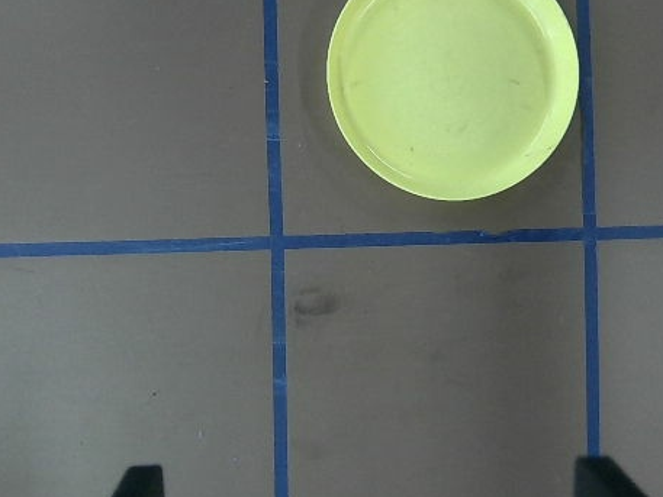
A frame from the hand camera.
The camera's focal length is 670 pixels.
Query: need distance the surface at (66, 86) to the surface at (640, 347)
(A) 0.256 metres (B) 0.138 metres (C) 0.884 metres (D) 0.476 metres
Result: D
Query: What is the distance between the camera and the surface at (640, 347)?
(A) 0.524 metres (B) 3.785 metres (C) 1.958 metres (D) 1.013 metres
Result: A
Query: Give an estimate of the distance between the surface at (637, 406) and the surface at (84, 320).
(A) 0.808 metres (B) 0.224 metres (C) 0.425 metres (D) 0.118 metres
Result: C
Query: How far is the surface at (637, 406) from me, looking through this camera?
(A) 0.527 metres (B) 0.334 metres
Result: A
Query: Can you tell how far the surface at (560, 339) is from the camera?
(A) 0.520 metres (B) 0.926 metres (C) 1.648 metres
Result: A
